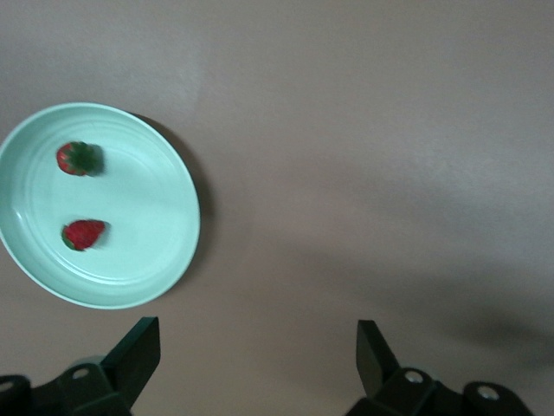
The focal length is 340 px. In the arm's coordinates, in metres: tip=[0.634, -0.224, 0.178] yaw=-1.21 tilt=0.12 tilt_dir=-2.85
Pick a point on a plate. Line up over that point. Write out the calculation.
Plate: at (169, 251)
Spot straight below the gripper: (271, 237)
Offset right in the image ≈ -0.101 m
Offset up in the image ≈ -0.011 m
Image right, in the arm's axes = (cos(yaw), sin(yaw)) = (cos(-1.21), sin(-1.21)) = (0.353, -0.936)
Image up, in the arm's axes = (-sin(yaw), cos(yaw)) = (0.936, 0.353)
Move = offset right × image right + offset up × image up = -0.101 × (0.353, -0.936) + (-0.011) × (0.936, 0.353) = (-0.046, 0.091) m
Target = tip + move = (0.634, -0.224) + (-0.046, 0.091) = (0.588, -0.133) m
Distance to move = √((-0.046)² + 0.091²) = 0.102 m
Lined up before moving (within 0.02 m)? 0.102 ≥ 0.02, so no
